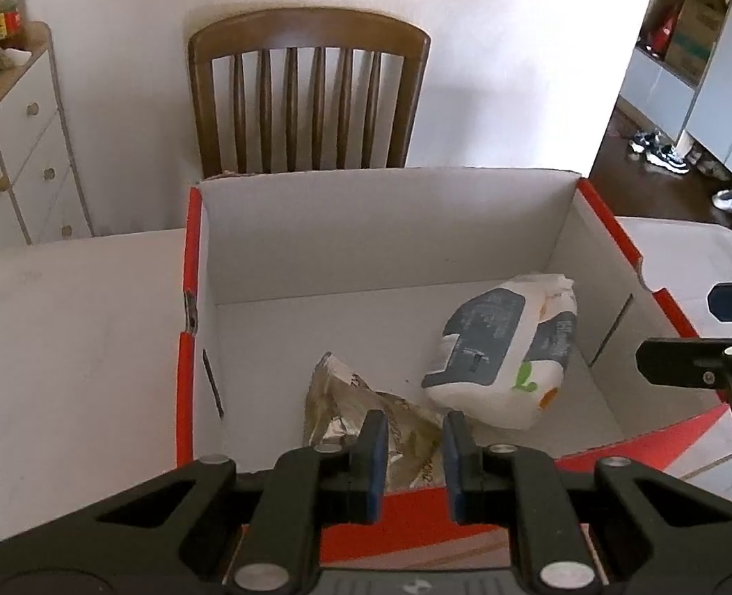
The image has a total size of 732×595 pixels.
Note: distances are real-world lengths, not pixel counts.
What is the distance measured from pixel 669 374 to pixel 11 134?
2.928 feet

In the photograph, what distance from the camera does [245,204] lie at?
328 millimetres

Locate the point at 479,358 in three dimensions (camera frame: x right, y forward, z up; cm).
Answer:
(6.9, 31.2, -3.8)

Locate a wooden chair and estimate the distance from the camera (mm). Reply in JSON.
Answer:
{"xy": [309, 30], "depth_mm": 889}

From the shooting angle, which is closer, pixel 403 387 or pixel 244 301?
pixel 403 387

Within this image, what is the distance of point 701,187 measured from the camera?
219.0 centimetres

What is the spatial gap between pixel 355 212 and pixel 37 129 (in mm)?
764

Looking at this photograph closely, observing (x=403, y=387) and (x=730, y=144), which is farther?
(x=730, y=144)

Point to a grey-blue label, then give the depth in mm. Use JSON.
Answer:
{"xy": [497, 353], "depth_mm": 312}

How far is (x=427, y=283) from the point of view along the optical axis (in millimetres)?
415

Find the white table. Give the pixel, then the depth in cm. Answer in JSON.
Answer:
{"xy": [3, 337], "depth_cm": 34.6}

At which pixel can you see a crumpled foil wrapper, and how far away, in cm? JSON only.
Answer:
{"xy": [343, 406], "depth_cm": 29.2}

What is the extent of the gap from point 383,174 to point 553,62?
95.5 centimetres

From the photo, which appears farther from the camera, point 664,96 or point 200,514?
point 664,96

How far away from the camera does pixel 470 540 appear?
27.7cm

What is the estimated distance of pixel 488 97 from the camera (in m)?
1.107

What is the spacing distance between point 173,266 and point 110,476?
0.188 meters

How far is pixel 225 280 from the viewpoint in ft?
1.209

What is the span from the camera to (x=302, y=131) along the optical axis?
41.49 inches

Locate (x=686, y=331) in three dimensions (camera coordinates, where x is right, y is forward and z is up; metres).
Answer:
(0.188, 0.265, -0.020)

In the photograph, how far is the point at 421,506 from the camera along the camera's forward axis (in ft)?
0.669
